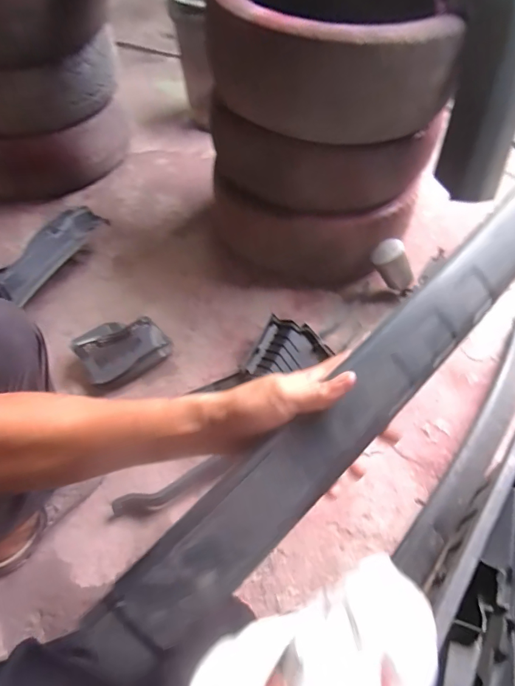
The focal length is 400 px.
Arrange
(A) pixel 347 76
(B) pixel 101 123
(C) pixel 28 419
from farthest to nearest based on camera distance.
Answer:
(B) pixel 101 123, (A) pixel 347 76, (C) pixel 28 419

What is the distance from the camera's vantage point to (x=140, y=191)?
4.521ft

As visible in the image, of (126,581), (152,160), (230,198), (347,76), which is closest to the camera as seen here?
(126,581)

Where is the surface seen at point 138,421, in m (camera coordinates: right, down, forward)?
(-0.105, 0.073, 0.358)

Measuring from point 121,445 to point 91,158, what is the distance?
3.890 feet

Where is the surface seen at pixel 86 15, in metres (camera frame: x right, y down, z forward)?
(-0.404, -0.766, 1.034)

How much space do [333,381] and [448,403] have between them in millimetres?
648

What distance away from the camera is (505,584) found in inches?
21.29

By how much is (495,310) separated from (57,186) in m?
1.304

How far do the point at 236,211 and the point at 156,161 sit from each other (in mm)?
559

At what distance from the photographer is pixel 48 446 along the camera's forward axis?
0.346 m

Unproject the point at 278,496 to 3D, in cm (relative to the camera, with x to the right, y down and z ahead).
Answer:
(1.8, 12.9, 32.5)

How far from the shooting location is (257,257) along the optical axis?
41.16 inches

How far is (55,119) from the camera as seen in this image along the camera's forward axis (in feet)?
4.110

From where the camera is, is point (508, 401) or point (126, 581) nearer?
point (126, 581)

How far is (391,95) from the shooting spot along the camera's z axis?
763 mm

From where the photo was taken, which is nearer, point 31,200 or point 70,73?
point 70,73

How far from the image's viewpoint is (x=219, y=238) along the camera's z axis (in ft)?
3.680

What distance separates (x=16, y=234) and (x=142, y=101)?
82.2 cm

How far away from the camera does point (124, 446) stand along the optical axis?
36.0cm

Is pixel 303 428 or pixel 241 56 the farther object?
pixel 241 56

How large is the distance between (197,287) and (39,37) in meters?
0.687

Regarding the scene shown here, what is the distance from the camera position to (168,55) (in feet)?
6.279
